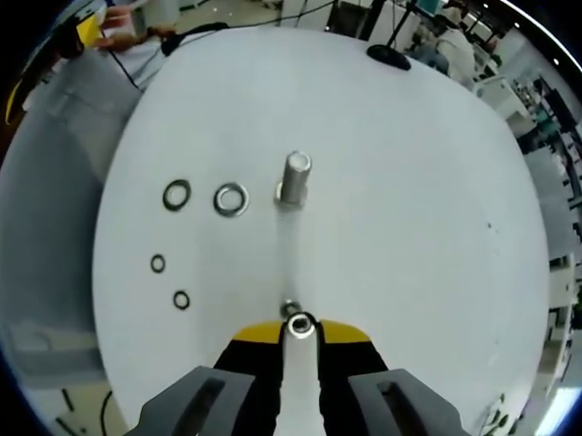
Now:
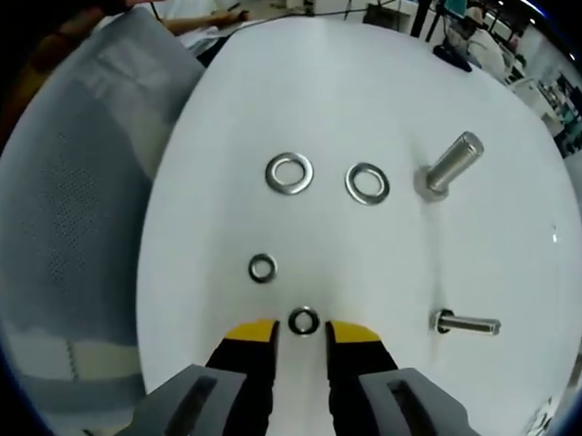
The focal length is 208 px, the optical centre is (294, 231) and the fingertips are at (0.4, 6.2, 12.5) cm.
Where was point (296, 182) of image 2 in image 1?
[182, 201]
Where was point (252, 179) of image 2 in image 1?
[155, 201]
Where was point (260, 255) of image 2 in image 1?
[158, 255]
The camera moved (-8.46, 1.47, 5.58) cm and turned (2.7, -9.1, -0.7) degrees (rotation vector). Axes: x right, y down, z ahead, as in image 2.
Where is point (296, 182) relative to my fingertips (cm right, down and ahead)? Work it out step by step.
Same point in image 1: (182, 201)
Lens distortion: too large to triangulate
Depth ≈ 14.9 cm
Right of the camera = (x − centre x) × depth ÷ focal length = (296 − 294) × 14.9 ÷ 208 = 0.1 cm
Down from the camera = (y − centre y) × depth ÷ focal length = (182 − 231) × 14.9 ÷ 208 = -3.5 cm
From the fingertips = (right, down, depth) − fingertips = (0.1, -3.5, 14.9) − (0.4, 6.2, 12.5) = (-0.3, -9.7, 2.4) cm
If I closed now, would that point be between the fingertips? no
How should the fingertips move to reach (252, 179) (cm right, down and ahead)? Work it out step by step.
Same point in image 1: (155, 201)
Lens distortion: too large to triangulate
Depth ≈ 15.1 cm
Right of the camera ≈ -3.2 cm
Down from the camera ≈ -3.9 cm
From the fingertips = (right, down, depth) − fingertips = (-3.2, -3.9, 15.1) − (0.4, 6.2, 12.5) = (-3.6, -10.1, 2.6) cm
If I closed now, would that point be between the fingertips? no
